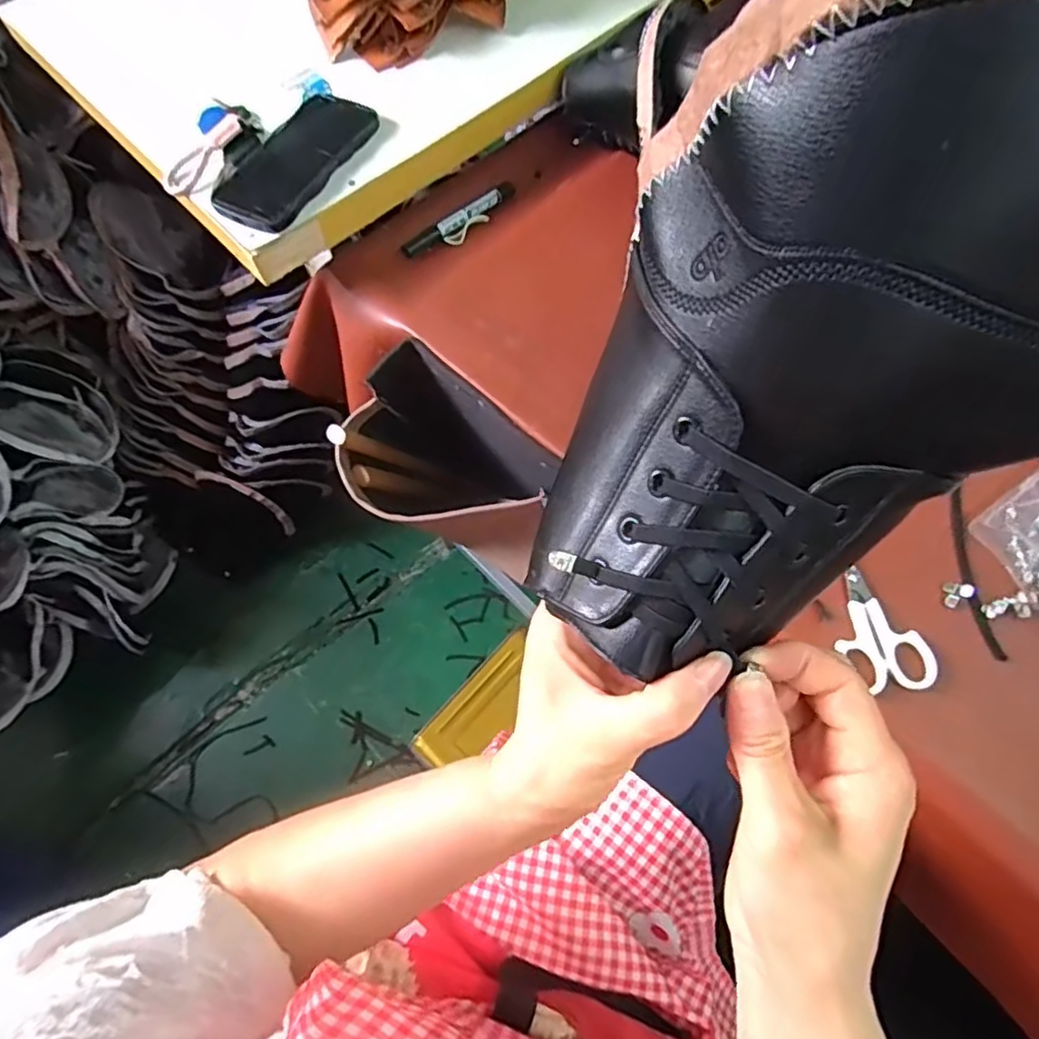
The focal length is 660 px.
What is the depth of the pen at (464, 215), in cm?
65.9
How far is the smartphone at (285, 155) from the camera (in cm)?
60.3
